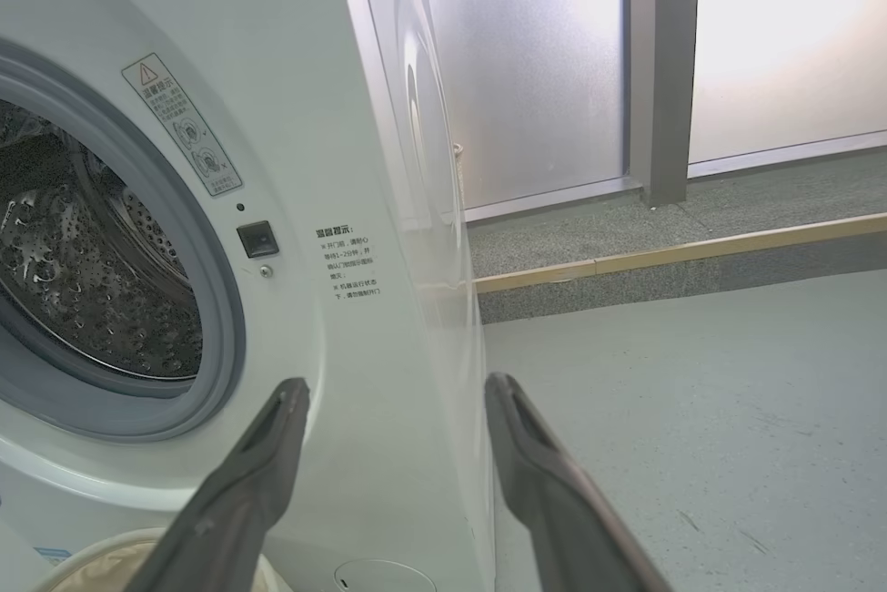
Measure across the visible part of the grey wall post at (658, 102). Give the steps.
Physical size: about 13.5 cm
Edge pixels: (629, 102), (691, 103)
Size in the image = sqrt((691 - 629)^2 + (103 - 102)^2) = 62 px
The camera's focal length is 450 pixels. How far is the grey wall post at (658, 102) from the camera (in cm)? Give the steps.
Distance from the camera = focal length * physical size / size in the image = 450 * 13.5 / 62 = 98.0 cm
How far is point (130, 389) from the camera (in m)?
0.474
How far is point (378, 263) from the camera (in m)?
0.270
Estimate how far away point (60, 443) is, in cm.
45.9
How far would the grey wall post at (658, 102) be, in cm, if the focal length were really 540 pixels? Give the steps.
Distance from the camera = focal length * physical size / size in the image = 540 * 13.5 / 62 = 117.6 cm
